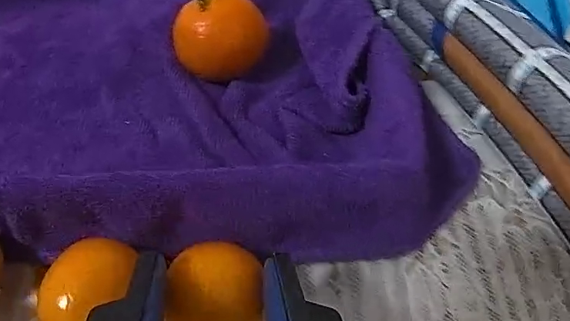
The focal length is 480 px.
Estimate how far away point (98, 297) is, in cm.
12.4
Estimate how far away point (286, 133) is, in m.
0.185
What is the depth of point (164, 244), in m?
0.144
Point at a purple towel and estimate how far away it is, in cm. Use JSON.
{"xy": [66, 123], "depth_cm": 20.8}
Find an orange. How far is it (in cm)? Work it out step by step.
Position in the image: (220, 32)
Opposite edges: (186, 69), (252, 2)
Apparent size = √((252 − 186)² + (69 − 2)²) = 94 px
True size ≈ 4.2 cm
Depth = focal length × true size ÷ apparent size = 480 × 4.2 ÷ 94 = 21.4 cm
